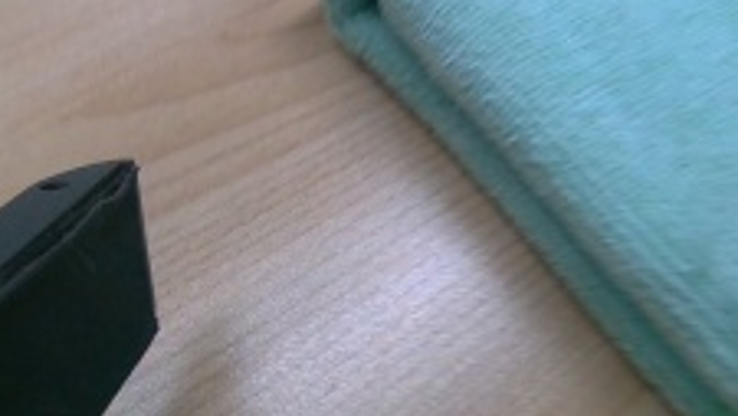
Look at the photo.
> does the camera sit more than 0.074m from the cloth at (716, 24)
Yes
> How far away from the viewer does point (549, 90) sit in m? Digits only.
0.113
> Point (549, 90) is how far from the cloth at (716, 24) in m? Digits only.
0.035
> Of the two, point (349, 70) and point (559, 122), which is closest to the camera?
point (559, 122)
